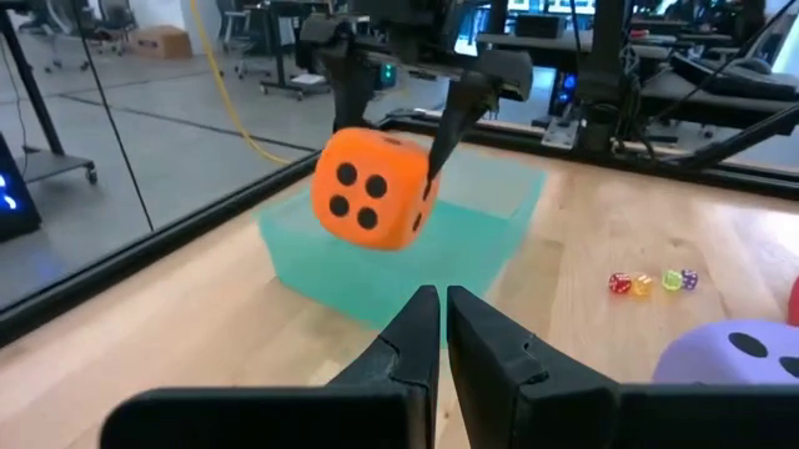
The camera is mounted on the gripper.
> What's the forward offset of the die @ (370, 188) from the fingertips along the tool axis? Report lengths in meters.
0.191 m.
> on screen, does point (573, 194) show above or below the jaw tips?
Above.
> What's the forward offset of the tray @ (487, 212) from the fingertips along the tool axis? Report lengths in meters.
0.381 m.
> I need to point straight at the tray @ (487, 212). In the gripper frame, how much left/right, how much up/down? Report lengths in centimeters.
Right 9.3 cm; down 9.6 cm.
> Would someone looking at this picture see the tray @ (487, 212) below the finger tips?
No.
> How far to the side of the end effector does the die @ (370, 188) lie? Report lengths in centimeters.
Left 3.5 cm.
